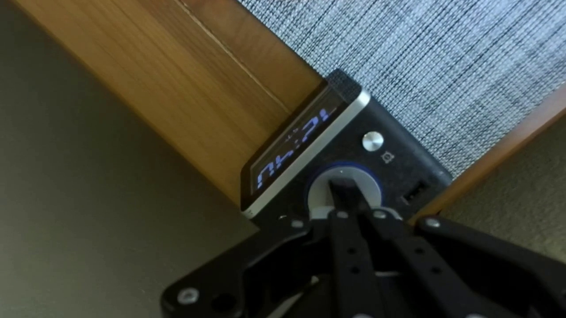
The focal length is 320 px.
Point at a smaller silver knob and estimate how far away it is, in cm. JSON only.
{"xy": [372, 141], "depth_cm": 16.5}
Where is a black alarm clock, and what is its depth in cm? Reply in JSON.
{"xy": [342, 144], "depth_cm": 16.7}
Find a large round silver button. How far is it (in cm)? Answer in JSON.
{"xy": [319, 190], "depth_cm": 17.2}
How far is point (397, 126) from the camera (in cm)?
16.7
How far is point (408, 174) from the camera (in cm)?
16.9
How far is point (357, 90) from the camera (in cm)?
16.7
